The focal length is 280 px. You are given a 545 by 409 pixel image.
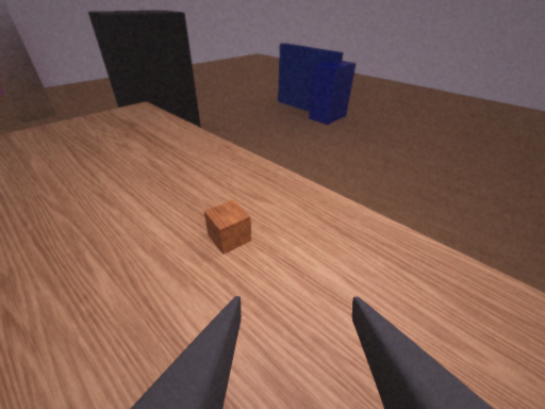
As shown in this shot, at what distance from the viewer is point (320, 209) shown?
0.492 m

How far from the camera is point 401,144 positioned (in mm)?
2491

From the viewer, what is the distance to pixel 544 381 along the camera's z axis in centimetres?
27.8

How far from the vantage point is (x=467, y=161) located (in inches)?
89.08

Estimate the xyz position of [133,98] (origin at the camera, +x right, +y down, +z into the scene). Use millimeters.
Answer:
(-931, -710, 1847)

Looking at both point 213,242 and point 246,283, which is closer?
point 246,283

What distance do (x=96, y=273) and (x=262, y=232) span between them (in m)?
0.237

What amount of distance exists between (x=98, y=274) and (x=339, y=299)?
31.9 cm

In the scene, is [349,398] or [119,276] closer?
[349,398]

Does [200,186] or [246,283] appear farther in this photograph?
[200,186]

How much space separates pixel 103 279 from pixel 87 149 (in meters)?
0.424

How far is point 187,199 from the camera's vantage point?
50.5 centimetres

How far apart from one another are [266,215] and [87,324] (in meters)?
0.282

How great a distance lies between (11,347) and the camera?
0.960 ft

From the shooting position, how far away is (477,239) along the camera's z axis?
1539 millimetres

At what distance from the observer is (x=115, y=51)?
1.680 meters

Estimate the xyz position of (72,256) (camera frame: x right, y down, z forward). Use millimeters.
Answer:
(-285, 74, 393)

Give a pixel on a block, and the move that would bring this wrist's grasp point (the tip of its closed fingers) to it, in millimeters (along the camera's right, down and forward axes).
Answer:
[228,226], offset (-74, -27, 227)
